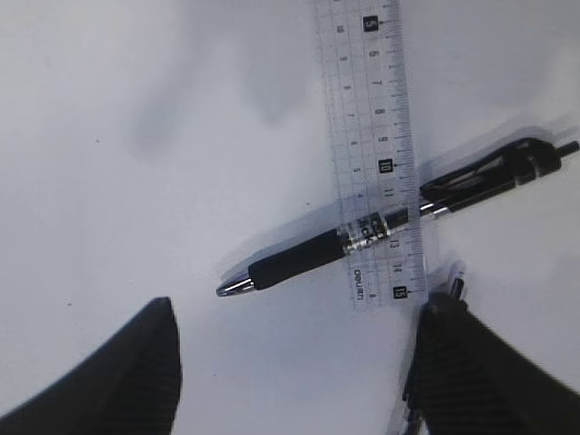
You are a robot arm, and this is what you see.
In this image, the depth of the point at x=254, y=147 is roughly 0.207 metres.
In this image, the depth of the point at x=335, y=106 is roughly 0.196 metres.
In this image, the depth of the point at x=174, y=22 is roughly 0.198 metres.
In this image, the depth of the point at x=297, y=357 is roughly 0.230 metres.
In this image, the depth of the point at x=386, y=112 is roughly 0.194 metres.
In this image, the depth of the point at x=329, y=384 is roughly 0.232 metres.
